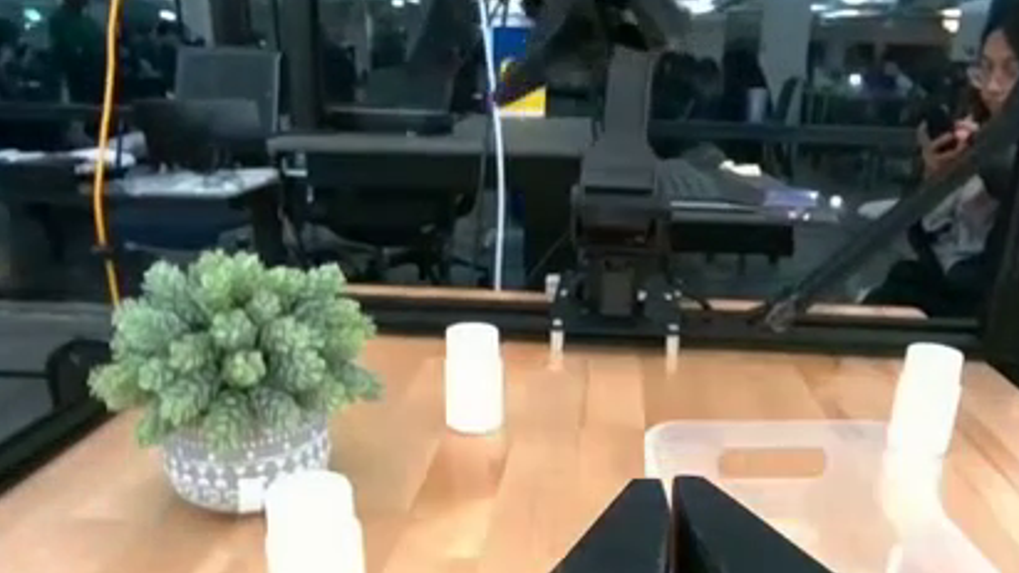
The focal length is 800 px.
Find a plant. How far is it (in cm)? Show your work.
Position in the image: (244, 333)
Edges: (112, 352), (358, 352)
Apparent span = 358 - 112 = 246 px
Actual span ~ 12.8 cm
Depth = focal length * actual span / apparent span = 800 * 12.8 / 246 = 41.6 cm
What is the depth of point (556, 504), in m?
0.496
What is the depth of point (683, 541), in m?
0.090
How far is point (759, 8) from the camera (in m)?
3.350
